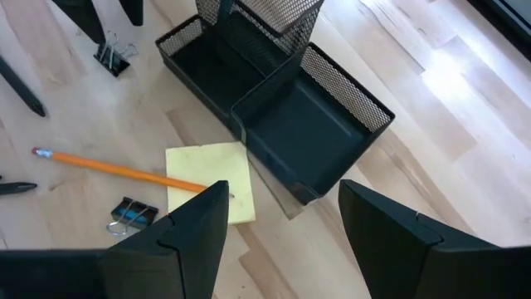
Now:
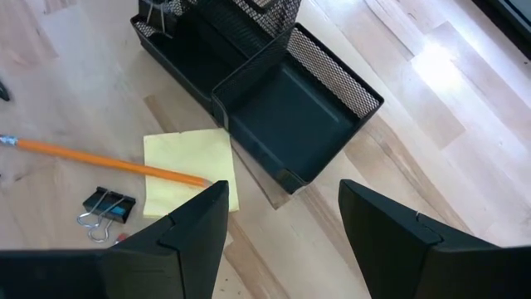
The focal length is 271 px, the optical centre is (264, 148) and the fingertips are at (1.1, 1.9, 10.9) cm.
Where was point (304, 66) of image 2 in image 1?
[317, 81]
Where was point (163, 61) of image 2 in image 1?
[184, 79]
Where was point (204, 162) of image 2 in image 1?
[222, 174]
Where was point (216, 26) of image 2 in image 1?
[234, 45]
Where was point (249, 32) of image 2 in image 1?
[265, 51]
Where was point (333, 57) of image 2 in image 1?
[346, 75]
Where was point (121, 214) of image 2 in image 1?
[145, 223]
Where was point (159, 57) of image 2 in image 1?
[180, 75]
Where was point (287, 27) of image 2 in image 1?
[301, 47]
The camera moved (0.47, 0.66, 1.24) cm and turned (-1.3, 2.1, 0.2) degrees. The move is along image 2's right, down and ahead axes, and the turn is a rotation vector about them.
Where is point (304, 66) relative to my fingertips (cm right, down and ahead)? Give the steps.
Match in image 1: (317, 81)
Lens distortion: small
Corrected for the turn = (317, 81) rotated by (1.3, -2.1, -0.2) degrees = (307, 75)
Disparity in y = 75 - 66 = 9 px, too small to triangulate
Estimated depth ~ 27.3 cm
Right of the camera = (x - centre x) * depth / focal length = (304 - 264) * 27.3 / 271 = 4.0 cm
Down from the camera = (y - centre y) * depth / focal length = (66 - 148) * 27.3 / 271 = -8.3 cm
From the fingertips = (right, down, depth) - fingertips = (4.0, -8.3, 27.3) - (1.1, 1.9, 10.9) = (2.9, -10.2, 16.4) cm
Would the fingertips close on that exact spot? no
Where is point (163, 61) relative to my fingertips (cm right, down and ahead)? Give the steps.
Match in image 1: (184, 79)
Lens distortion: small
Corrected for the turn = (184, 79) rotated by (1.3, -2.1, -0.2) degrees = (172, 72)
Disparity in y = 72 - 61 = 11 px
Pixels from centre = 72 - 148 = -76 px
Depth = (focal length * move down - pixels from centre * move ahead) / disparity = (271 * 0.66 - (-76) * 1.24) / 11 = (178.86 - (-94.24)) / 11 = 273.1 / 11 = 24.8 cm
Right of the camera = (x - centre x) * depth / focal length = (163 - 264) * 24.8 / 271 = -9.2 cm
Down from the camera = (y - centre y) * depth / focal length = (61 - 148) * 24.8 / 271 = -8.0 cm
From the fingertips = (right, down, depth) - fingertips = (-9.2, -8.0, 24.8) - (1.1, 1.9, 10.9) = (-10.3, -9.9, 13.9) cm
Would the fingertips close on that exact spot? no
